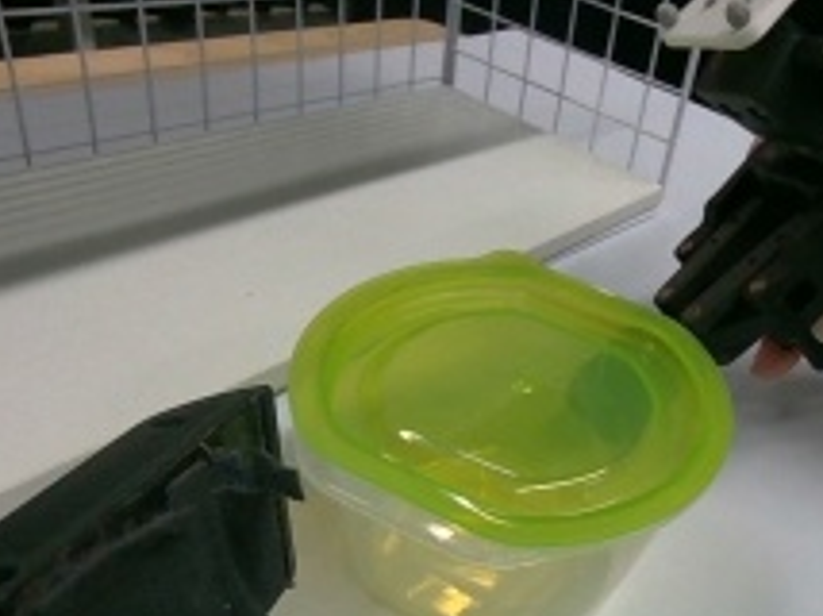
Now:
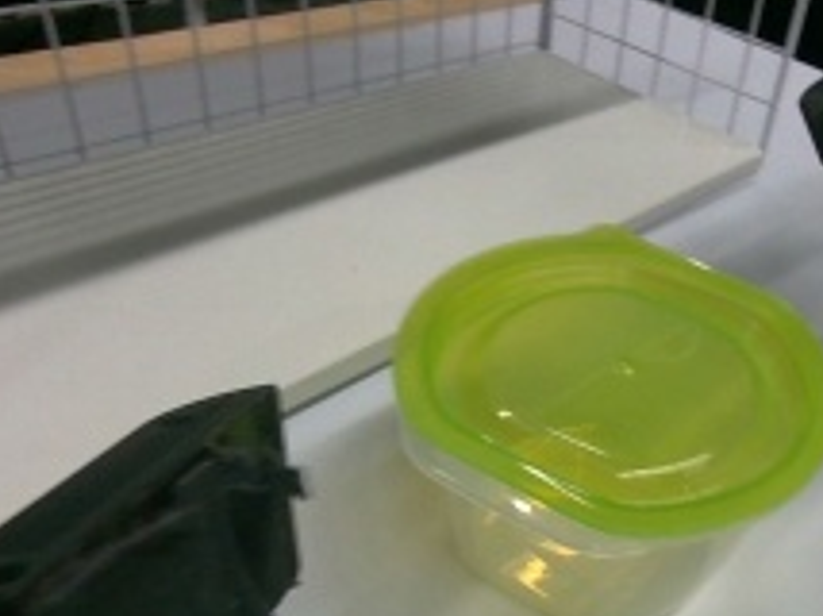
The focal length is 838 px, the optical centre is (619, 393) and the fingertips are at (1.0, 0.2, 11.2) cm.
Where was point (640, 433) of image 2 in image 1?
[539, 449]
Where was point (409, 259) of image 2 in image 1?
[306, 286]
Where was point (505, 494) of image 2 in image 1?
[406, 511]
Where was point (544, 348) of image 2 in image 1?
[444, 369]
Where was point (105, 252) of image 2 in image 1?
out of view
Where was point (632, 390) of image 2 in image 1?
[531, 409]
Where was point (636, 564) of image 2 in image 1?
[538, 578]
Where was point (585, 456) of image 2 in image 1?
[486, 474]
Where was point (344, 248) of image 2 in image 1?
[239, 274]
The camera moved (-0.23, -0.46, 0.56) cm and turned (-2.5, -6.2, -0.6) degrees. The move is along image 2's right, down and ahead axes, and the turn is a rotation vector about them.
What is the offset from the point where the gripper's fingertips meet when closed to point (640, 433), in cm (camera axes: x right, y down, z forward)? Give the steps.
In image 1: (539, 449)
Lens distortion: small
Corrected for the turn = (539, 449) rotated by (2.5, 6.2, 0.6) degrees = (630, 412)
Parallax in y = 412 - 433 = -21 px
Pixels from centre = 412 - 393 = 19 px
Depth = (focal length * move down - pixels from centre * move ahead) / parallax = (838 * (-0.46) - 19 * 0.56) / (-21) = (-385.48 - 10.64) / (-21) = -396.12 / (-21) = 18.9 cm
Right of the camera = (x - centre x) * depth / focal length = (640 - 619) * 18.9 / 838 = 0.5 cm
Down from the camera = (y - centre y) * depth / focal length = (433 - 393) * 18.9 / 838 = 0.9 cm
Offset = (right, down, depth) - fingertips = (0.5, 0.9, 18.9) - (1.0, 0.2, 11.2) = (-0.5, 0.7, 7.7) cm
Would closing now pinch that exact spot? no
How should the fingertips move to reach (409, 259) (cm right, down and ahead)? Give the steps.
In image 1: (306, 286)
Lens distortion: small
Corrected for the turn = (306, 286) rotated by (2.5, 6.2, 0.6) degrees = (405, 250)
Parallax in y = 250 - 259 = -9 px, too small to triangulate
Depth ≈ 30.2 cm
Right of the camera = (x - centre x) * depth / focal length = (409 - 619) * 30.2 / 838 = -7.6 cm
Down from the camera = (y - centre y) * depth / focal length = (259 - 393) * 30.2 / 838 = -4.8 cm
Offset = (right, down, depth) - fingertips = (-7.6, -4.8, 30.2) - (1.0, 0.2, 11.2) = (-8.6, -5.0, 19.0) cm
Would closing now pinch that exact spot? no
